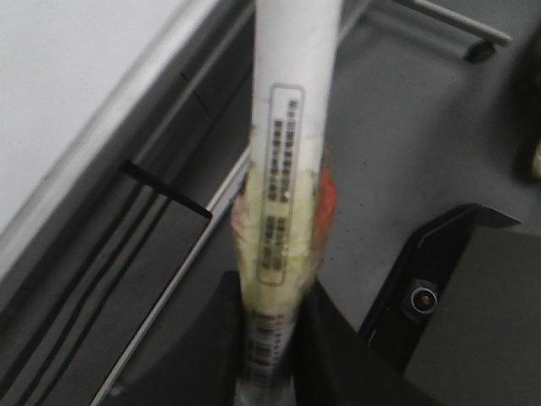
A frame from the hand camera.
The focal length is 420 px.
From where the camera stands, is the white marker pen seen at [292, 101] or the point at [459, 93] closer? white marker pen seen at [292, 101]
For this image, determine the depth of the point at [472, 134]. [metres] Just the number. 1.03
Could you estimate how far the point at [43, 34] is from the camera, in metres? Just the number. 0.25
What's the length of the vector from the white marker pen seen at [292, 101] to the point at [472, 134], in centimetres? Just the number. 108
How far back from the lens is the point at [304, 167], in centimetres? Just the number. 8
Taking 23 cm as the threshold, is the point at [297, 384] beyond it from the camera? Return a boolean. false
